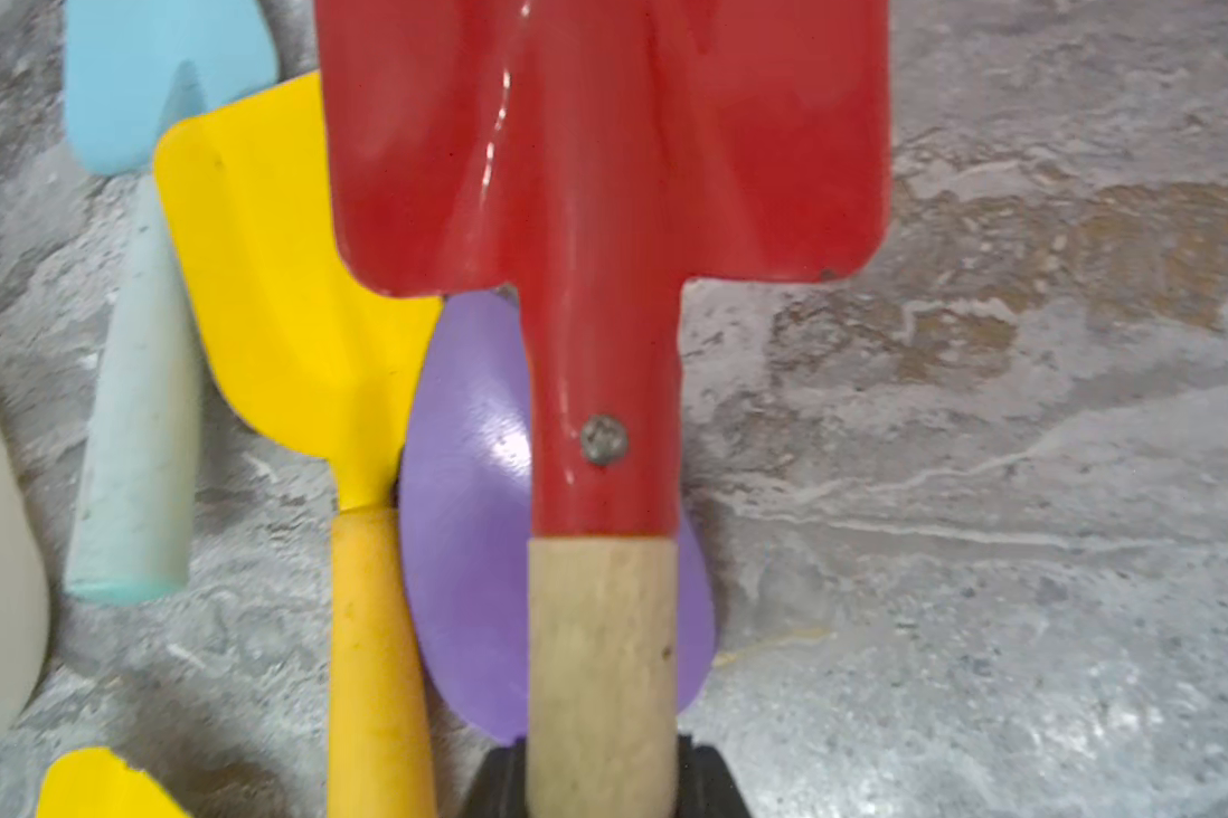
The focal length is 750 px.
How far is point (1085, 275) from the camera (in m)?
0.15
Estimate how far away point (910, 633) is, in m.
0.16
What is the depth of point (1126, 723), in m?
0.15
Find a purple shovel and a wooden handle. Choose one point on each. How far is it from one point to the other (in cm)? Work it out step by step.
Purple shovel: at (468, 439), depth ≈ 17.7 cm
Wooden handle: at (602, 761), depth ≈ 7.8 cm
Gap in the image plane ≈ 3.9 cm
Depth gap = 17.7 − 7.8 = 9.9 cm
Straight-line distance = √(gap in the image plane² + depth gap²) = √(3.9² + 9.9²) = 10.6 cm
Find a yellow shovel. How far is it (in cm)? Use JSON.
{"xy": [311, 346], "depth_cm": 19.9}
